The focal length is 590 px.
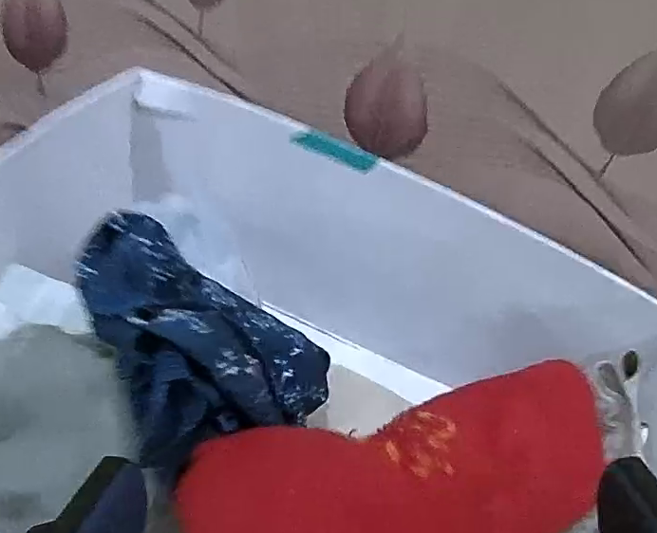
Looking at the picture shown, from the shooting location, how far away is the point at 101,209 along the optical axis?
28.4 cm

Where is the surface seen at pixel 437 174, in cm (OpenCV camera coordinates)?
(7.4, -6.4, 39.6)

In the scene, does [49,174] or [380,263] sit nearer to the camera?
[49,174]

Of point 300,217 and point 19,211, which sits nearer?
point 19,211

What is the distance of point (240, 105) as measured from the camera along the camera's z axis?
10.10 inches

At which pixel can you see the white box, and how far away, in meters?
(224, 138), 0.270 meters

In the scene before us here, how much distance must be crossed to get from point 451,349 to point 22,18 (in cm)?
40.0

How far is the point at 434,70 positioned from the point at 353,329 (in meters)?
0.166

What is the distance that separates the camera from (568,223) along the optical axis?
383 mm

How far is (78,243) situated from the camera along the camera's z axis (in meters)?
0.274

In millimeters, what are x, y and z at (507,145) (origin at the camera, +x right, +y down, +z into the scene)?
(114, -79, 361)

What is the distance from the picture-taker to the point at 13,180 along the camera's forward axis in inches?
8.31

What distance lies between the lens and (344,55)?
35.8cm

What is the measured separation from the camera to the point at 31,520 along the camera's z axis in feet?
0.453

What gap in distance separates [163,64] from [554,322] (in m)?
0.331

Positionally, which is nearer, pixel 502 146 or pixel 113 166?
pixel 113 166

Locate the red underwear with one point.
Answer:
[376, 527]

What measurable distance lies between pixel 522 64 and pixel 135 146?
8.77 inches

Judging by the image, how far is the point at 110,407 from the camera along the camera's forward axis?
150mm
